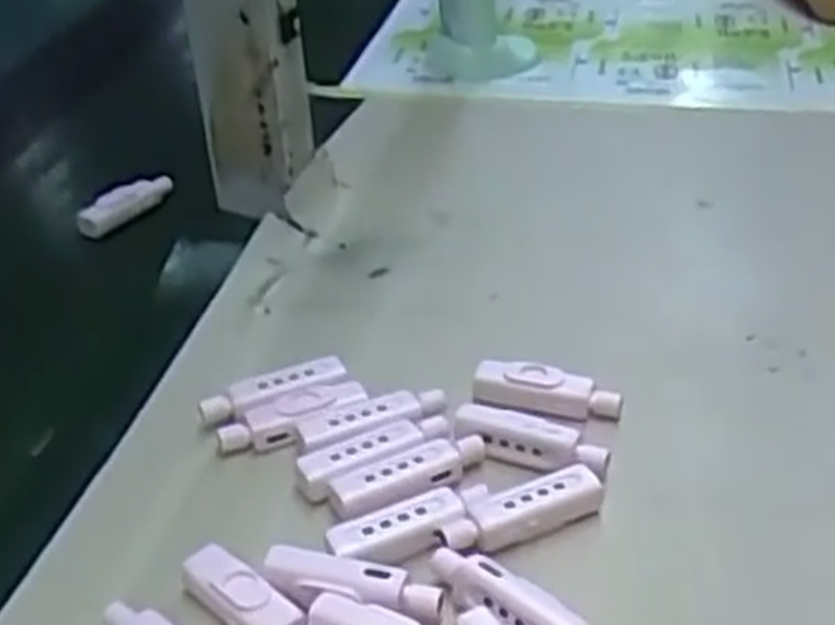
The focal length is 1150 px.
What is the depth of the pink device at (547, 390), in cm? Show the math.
Endpoints: (473, 376), (622, 404)
True size ≈ 5.7 cm
Size in pixels = sqrt((622 - 473)^2 + (404 - 376)^2) = 152 px
Distance from the camera = focal length * true size / size in pixels = 1150 * 5.7 / 152 = 43.1 cm
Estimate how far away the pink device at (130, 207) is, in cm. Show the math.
Endpoints: (78, 229), (170, 177)
True size ≈ 5.5 cm
Size in pixels = sqrt((170 - 78)^2 + (229 - 177)^2) = 106 px
Distance from the camera = focal length * true size / size in pixels = 1150 * 5.5 / 106 = 59.7 cm
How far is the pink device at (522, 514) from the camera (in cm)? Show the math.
Endpoints: (443, 541), (602, 484)
True size ≈ 5.5 cm
Size in pixels = sqrt((602 - 443)^2 + (541 - 484)^2) = 169 px
Distance from the camera = focal length * true size / size in pixels = 1150 * 5.5 / 169 = 37.4 cm
